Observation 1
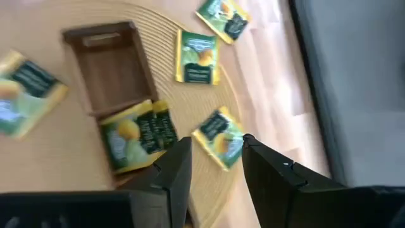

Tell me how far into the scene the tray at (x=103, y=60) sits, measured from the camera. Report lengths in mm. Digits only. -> 255
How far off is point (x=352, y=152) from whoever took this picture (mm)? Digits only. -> 419
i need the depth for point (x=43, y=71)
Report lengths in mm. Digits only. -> 240
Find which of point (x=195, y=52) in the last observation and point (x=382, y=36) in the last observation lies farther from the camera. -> point (x=382, y=36) in the last observation
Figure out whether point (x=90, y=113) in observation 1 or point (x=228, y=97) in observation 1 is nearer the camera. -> point (x=90, y=113) in observation 1
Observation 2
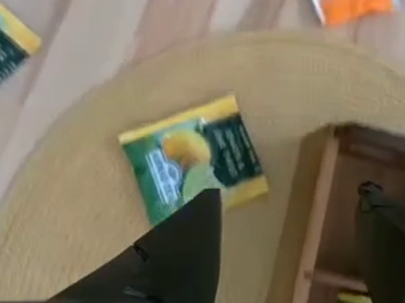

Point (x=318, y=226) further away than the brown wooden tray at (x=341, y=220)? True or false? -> False
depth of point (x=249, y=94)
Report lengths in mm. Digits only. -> 283
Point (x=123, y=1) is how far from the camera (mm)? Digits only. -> 287
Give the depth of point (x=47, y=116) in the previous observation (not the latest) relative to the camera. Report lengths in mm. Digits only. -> 238
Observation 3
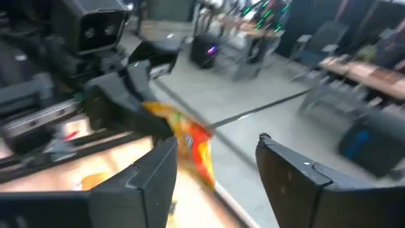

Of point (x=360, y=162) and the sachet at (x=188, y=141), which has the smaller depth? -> sachet at (x=188, y=141)
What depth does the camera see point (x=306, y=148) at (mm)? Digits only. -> 2373
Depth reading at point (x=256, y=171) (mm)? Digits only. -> 1918
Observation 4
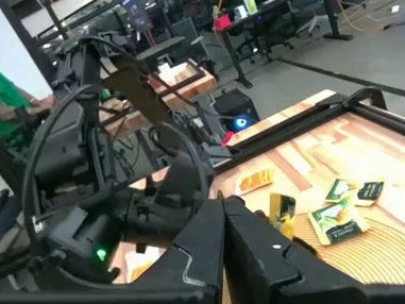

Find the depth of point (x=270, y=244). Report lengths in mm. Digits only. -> 74
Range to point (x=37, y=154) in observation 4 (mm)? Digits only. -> 317
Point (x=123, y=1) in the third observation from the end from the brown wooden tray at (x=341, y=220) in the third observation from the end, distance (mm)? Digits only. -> 200
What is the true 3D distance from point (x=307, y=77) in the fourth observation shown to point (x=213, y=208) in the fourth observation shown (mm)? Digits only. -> 3942
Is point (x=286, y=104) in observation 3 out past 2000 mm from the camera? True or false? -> True
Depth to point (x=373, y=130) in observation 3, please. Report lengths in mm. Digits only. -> 2050
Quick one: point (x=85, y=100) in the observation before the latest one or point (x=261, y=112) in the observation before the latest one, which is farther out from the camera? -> point (x=261, y=112) in the observation before the latest one
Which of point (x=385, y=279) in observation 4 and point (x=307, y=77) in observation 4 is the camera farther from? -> point (x=307, y=77) in observation 4
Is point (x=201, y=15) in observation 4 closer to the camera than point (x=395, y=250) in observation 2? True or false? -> False
